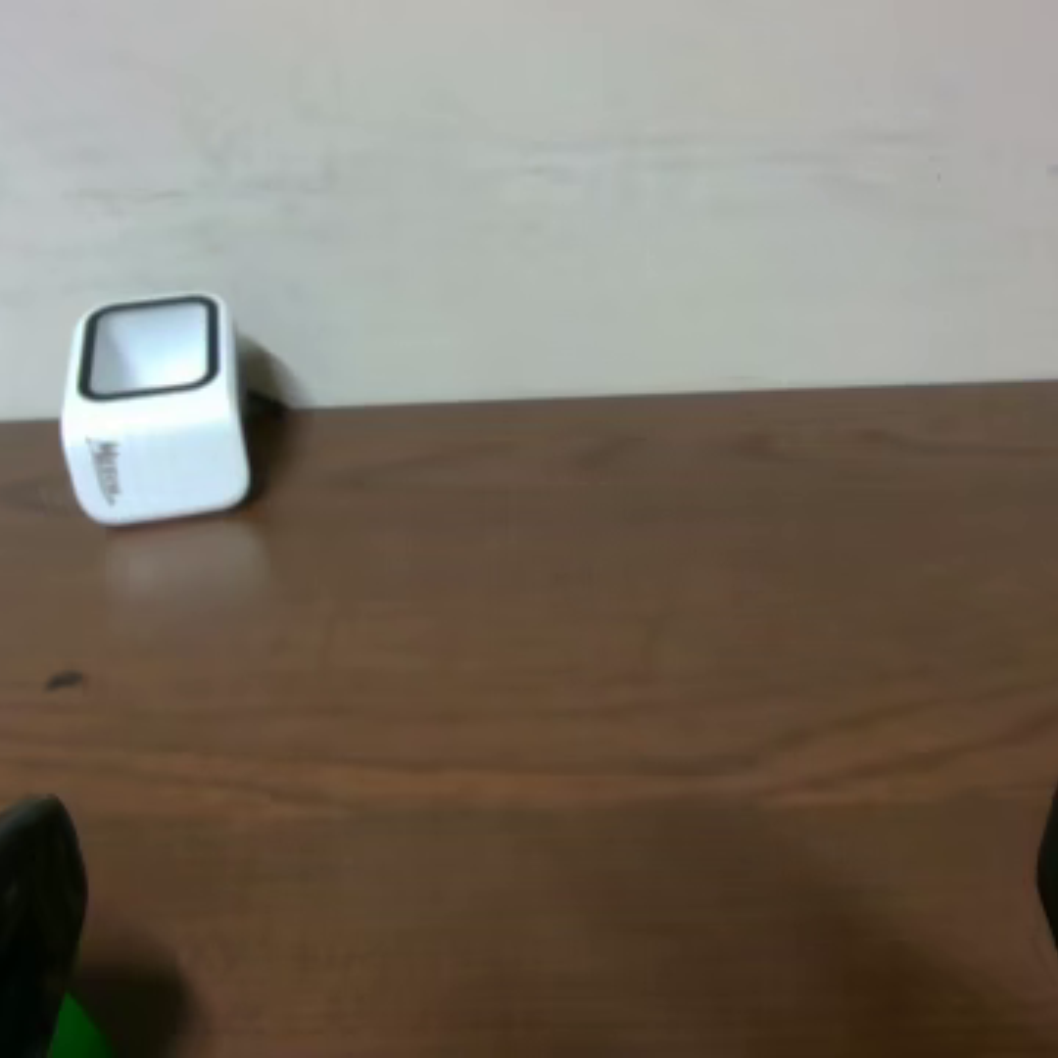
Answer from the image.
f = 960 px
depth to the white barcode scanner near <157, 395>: 48.0 cm
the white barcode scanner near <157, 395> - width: 8.7 cm
